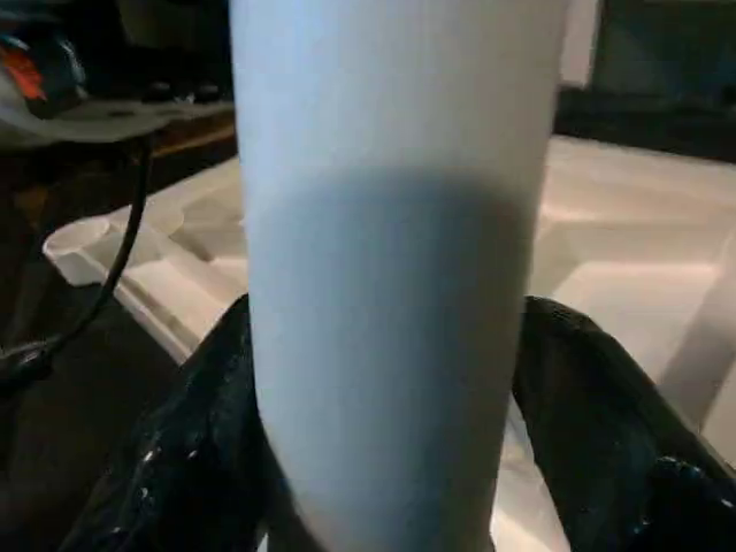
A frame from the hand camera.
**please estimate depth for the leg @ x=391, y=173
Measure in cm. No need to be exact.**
5 cm

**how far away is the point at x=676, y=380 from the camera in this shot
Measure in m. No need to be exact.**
0.21 m

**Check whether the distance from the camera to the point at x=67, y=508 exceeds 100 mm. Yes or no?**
yes

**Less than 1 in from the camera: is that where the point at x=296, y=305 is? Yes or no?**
no

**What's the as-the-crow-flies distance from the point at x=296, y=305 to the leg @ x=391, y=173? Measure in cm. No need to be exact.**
2 cm

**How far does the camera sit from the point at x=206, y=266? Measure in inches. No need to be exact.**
15 in

